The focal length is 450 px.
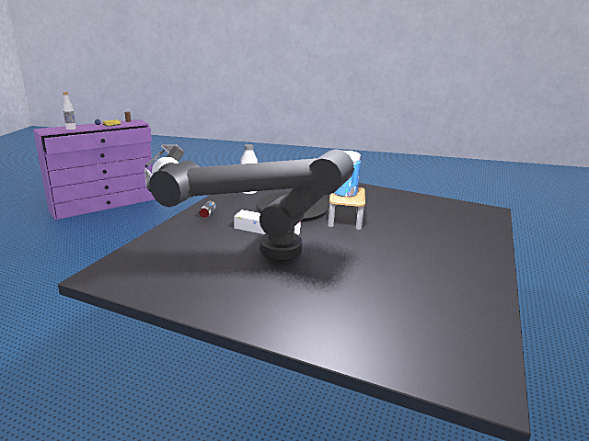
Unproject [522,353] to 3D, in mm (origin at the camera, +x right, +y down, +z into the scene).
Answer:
(430, 251, 854)

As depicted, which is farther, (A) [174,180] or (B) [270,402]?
(B) [270,402]

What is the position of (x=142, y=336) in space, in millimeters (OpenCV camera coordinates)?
(-662, 506, 1966)

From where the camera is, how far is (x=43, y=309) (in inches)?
83.09

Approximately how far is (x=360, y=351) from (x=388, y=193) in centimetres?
87.8

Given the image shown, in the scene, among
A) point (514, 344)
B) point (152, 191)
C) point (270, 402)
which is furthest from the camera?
point (270, 402)

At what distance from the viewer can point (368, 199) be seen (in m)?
1.549

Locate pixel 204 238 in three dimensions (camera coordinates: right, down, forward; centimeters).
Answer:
(-24.3, 4.9, 122.6)

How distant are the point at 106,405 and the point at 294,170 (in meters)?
1.195

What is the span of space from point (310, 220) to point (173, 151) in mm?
460

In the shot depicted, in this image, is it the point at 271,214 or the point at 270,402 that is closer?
the point at 271,214

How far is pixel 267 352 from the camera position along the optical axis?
829 mm

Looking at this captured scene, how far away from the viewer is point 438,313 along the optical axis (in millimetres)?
958

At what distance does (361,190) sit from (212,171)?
550 millimetres

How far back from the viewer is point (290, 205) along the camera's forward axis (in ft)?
3.550

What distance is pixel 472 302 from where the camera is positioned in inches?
39.46

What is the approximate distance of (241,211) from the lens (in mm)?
1303

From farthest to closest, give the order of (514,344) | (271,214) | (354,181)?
(354,181) → (271,214) → (514,344)

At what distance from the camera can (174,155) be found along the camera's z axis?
44.07 inches

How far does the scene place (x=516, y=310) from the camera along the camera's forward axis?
0.984m

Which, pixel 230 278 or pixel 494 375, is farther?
pixel 230 278

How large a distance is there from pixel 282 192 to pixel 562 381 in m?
1.392

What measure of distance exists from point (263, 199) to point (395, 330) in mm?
702
